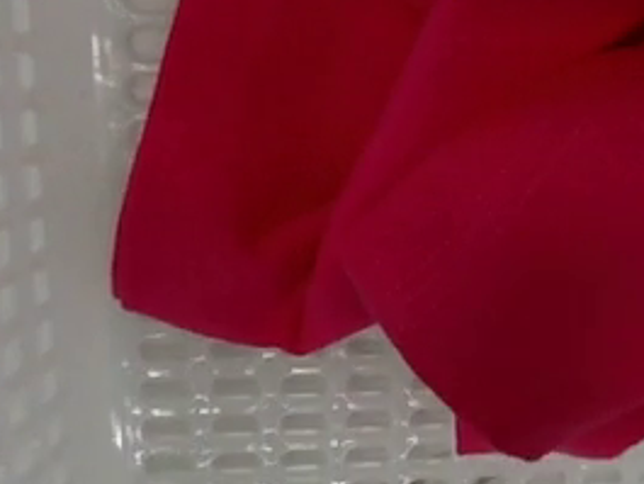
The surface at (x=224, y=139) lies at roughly 21 cm from the camera.
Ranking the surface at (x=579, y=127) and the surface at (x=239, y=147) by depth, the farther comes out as the surface at (x=239, y=147).
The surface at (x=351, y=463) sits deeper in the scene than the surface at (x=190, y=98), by 3 cm.
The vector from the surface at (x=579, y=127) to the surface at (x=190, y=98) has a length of 8 cm.
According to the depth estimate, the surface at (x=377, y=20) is 21 cm from the camera.
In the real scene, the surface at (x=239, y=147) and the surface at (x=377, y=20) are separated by 4 cm, point to point.
